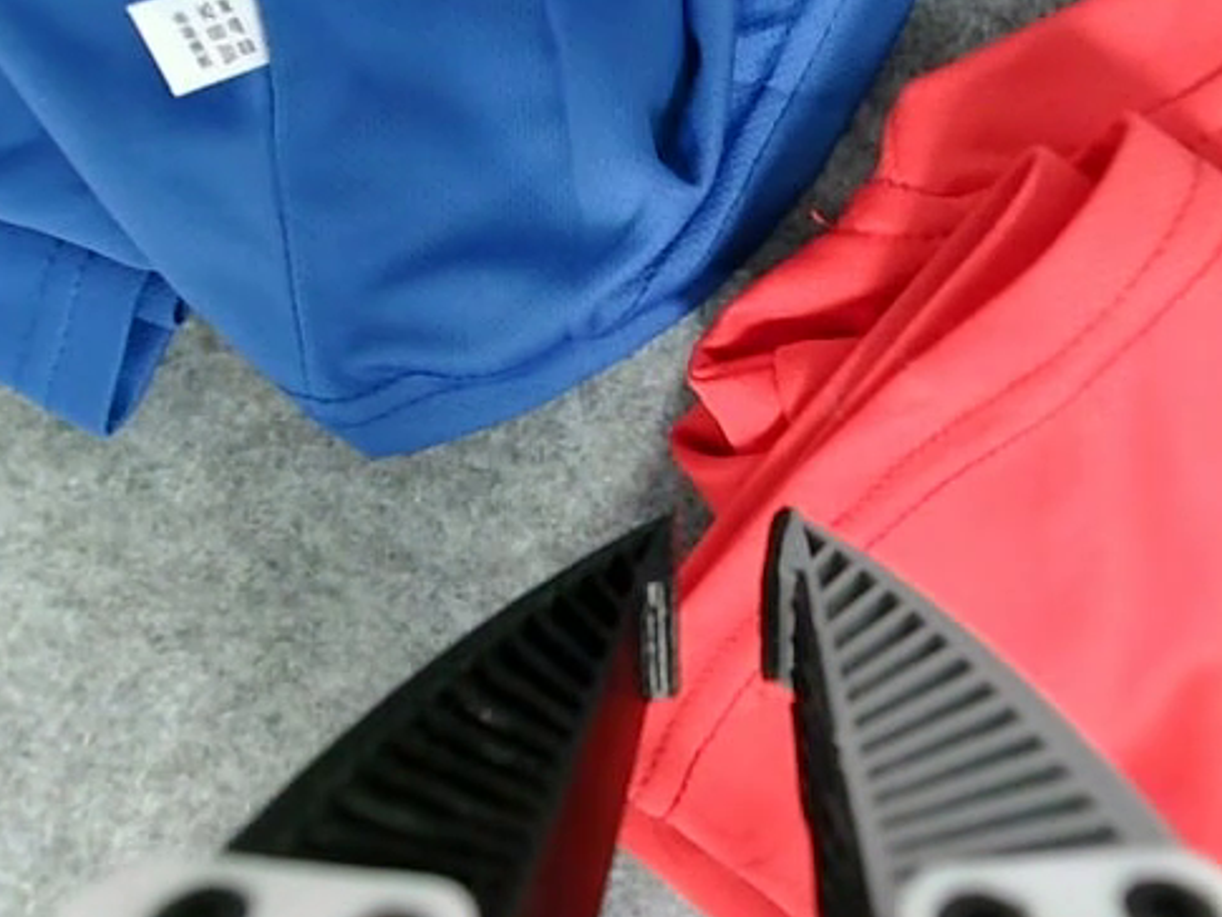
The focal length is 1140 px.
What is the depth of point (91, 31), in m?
0.155
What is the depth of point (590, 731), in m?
0.100
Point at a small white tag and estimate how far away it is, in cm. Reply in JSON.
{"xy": [197, 28], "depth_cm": 15.6}
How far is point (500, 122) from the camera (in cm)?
16.3
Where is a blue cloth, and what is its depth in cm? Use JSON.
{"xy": [578, 26], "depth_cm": 16.1}
